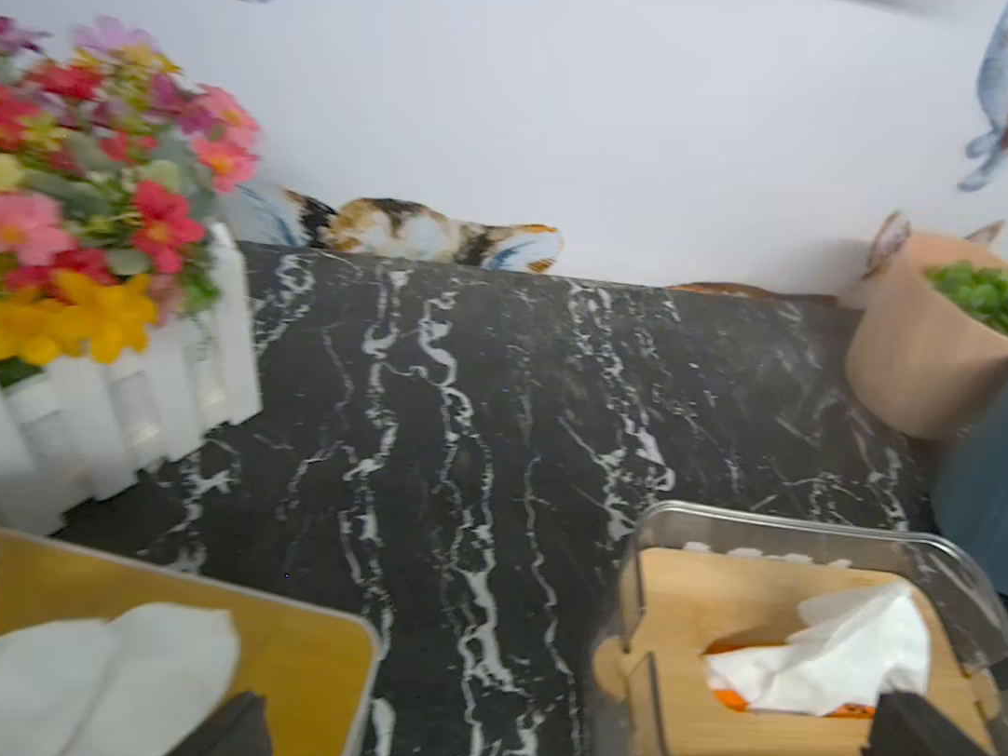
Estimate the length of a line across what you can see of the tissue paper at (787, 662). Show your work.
Real span ~ 9.7 cm
Edge pixels: (709, 679), (928, 633)
Span in the image = sqrt((928 - 709)**2 + (679 - 633)**2) = 224 px
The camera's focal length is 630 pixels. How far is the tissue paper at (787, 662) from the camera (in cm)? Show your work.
Depth = focal length * real span / span in the image = 630 * 9.7 / 224 = 27.3 cm
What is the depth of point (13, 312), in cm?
22.4
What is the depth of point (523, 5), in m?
0.441
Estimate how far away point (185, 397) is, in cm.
33.0
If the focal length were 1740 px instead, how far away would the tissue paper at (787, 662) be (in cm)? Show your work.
Depth = focal length * real span / span in the image = 1740 * 9.7 / 224 = 75.3 cm
